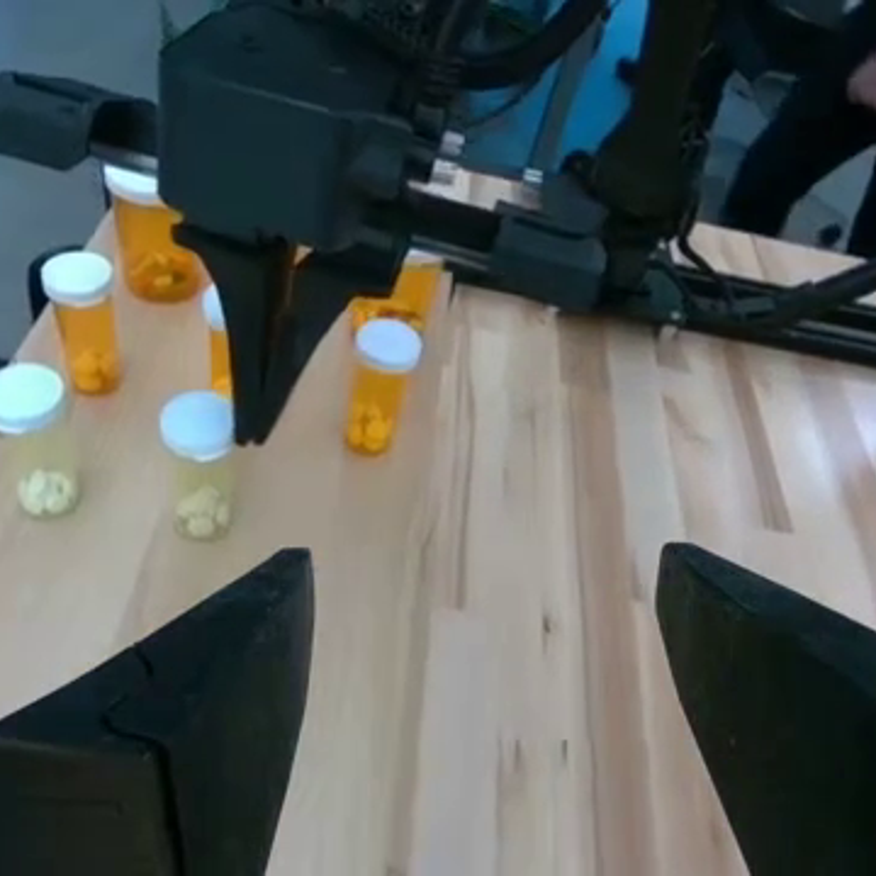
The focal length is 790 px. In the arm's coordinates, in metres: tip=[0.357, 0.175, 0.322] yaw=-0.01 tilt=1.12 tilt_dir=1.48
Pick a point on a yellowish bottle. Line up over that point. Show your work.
Yellowish bottle: at (388, 341)
Where the gripper would land: below the picture
Gap right in the picture ≈ -0.004 m
Gap up in the picture ≈ 0.188 m
Picture right, in the arm's axes = (cos(yaw), sin(yaw)) = (cos(-0.01), sin(-0.01)) = (1.000, -0.010)
Picture up, in the arm's axes = (-sin(yaw), cos(yaw)) = (0.010, 1.000)
Move = gap right * picture right + gap up * picture up = -0.004 * (1.000, -0.010) + 0.188 * (0.010, 1.000) = (-0.002, 0.188) m
New position = tip + move = (0.357, 0.175) + (-0.002, 0.188) = (0.355, 0.363) m
Distance to move = sqrt((-0.002)^2 + 0.188^2) = 0.188 m
Lined up before the move (within 0.02 m)? 0.188 >= 0.02, so no
